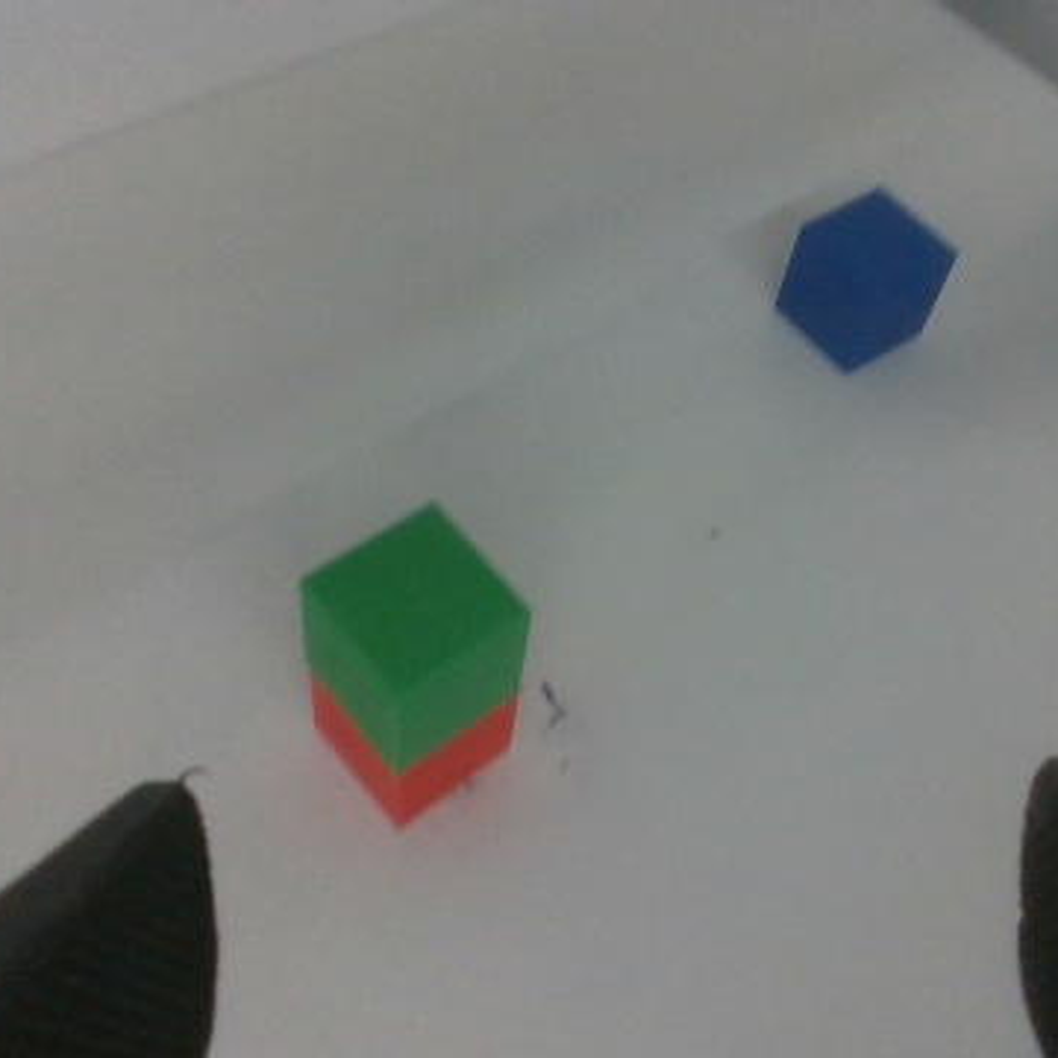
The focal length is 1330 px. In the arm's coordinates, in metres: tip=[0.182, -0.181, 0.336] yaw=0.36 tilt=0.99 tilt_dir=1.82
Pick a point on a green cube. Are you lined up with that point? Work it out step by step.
Green cube: at (412, 612)
Spot straight below the gripper: below the picture
Error right in the picture: about -0.014 m
Error up in the picture: about 0.170 m
Picture right, in the arm's axes = (cos(yaw), sin(yaw)) = (cos(0.36), sin(0.36)) = (0.936, 0.352)
Picture up, in the arm's axes = (-sin(yaw), cos(yaw)) = (-0.352, 0.936)
Move = error right * picture right + error up * picture up = -0.014 * (0.936, 0.352) + 0.170 * (-0.352, 0.936) = (-0.073, 0.154) m
Goal = tip + move = (0.182, -0.181) + (-0.073, 0.154) = (0.109, -0.027) m
Distance to move = sqrt((-0.073)^2 + 0.154^2) = 0.170 m
Lined up (within 0.02 m)? 0.170 >= 0.02, so no
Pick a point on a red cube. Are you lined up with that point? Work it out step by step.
Red cube: at (412, 756)
Spot straight below the gripper: below the picture
Error right in the picture: about -0.010 m
Error up in the picture: about 0.146 m
Picture right, in the arm's axes = (cos(yaw), sin(yaw)) = (cos(0.36), sin(0.36)) = (0.936, 0.352)
Picture up, in the arm's axes = (-sin(yaw), cos(yaw)) = (-0.352, 0.936)
Move = error right * picture right + error up * picture up = -0.010 * (0.936, 0.352) + 0.146 * (-0.352, 0.936) = (-0.061, 0.133) m
Goal = tip + move = (0.182, -0.181) + (-0.061, 0.133) = (0.121, -0.048) m
Distance to move = sqrt((-0.061)^2 + 0.133^2) = 0.146 m
Lined up (within 0.02 m)? 0.146 >= 0.02, so no
